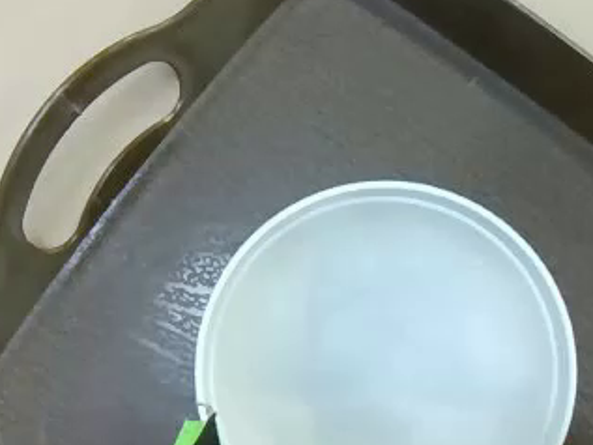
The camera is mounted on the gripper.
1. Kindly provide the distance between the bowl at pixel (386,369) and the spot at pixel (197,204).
0.095 m
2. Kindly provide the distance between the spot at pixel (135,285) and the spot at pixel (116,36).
0.104 m
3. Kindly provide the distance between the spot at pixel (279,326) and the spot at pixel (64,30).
0.161 m
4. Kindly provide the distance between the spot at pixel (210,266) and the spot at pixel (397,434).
0.093 m
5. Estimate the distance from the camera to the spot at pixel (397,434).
0.212 m
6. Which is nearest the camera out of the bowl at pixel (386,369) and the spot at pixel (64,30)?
The bowl at pixel (386,369)
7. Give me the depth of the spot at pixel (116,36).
0.273 m
